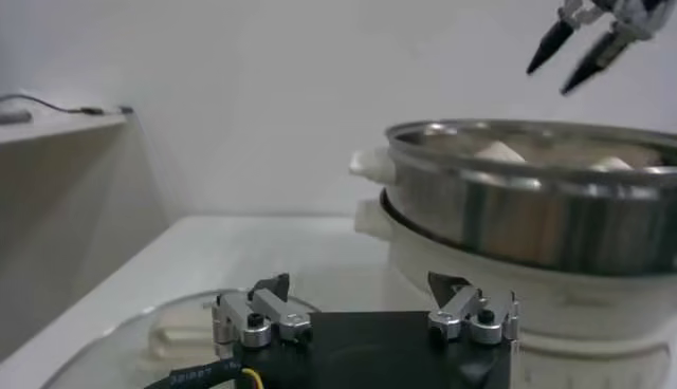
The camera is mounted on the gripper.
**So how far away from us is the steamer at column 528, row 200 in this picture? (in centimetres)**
22.8 centimetres

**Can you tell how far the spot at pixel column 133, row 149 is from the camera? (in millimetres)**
722 millimetres

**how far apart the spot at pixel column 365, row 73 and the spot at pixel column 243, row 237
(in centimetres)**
37.7 centimetres

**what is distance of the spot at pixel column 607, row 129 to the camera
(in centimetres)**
39.7 centimetres

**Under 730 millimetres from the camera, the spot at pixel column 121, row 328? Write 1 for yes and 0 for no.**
1

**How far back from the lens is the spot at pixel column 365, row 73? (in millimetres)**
648 millimetres

